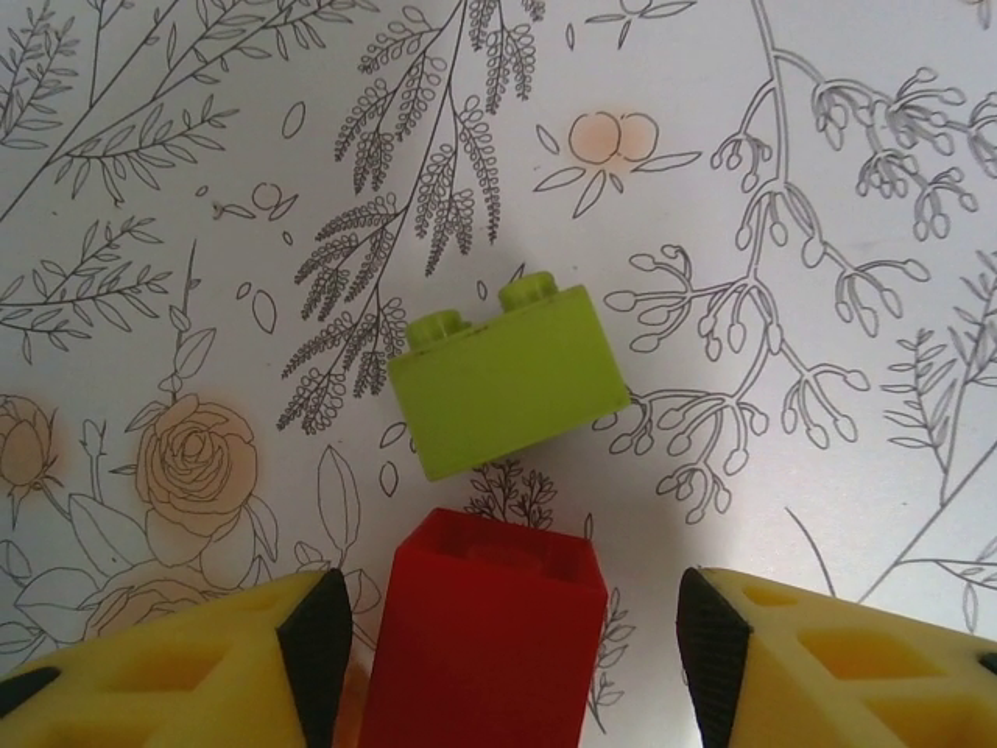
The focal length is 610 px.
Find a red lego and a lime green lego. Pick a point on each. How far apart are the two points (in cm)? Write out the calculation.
Red lego: at (486, 616), depth ≈ 8.8 cm
Lime green lego: at (500, 381), depth ≈ 8.8 cm
Offset in the image plane ≈ 3.4 cm
Depth offset = 8.8 − 8.8 = 0.0 cm
Total distance = √(offset in the image plane² + depth offset²) = √(3.4² + 0.0²) = 3.4 cm
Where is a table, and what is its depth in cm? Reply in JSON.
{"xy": [810, 187], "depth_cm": 11.6}
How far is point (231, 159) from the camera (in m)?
0.124
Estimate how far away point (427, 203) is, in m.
0.121
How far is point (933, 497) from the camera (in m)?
0.113
